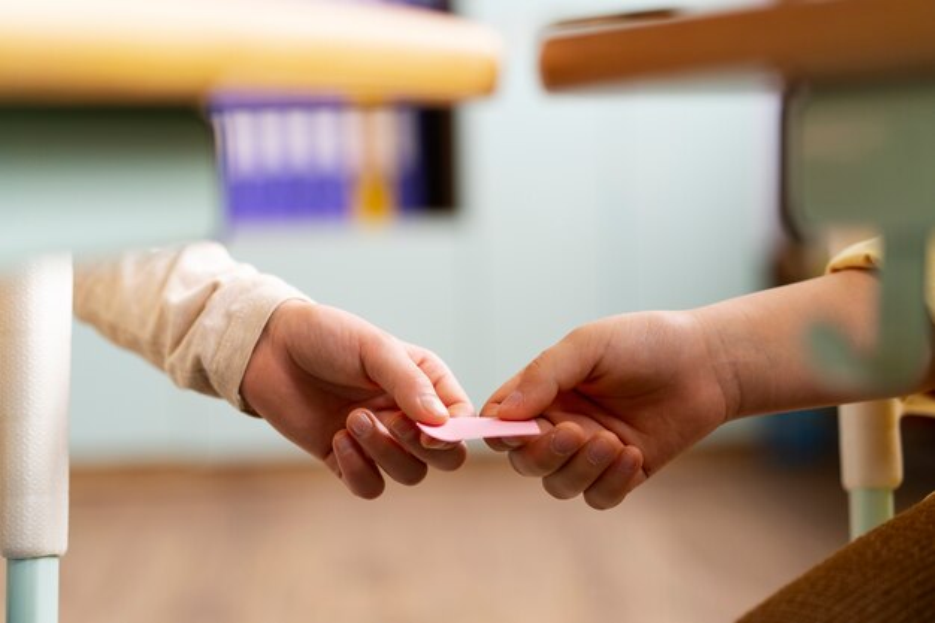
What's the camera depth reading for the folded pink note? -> Depth: 1.120 m.
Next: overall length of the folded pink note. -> I'd say 0.063 m.
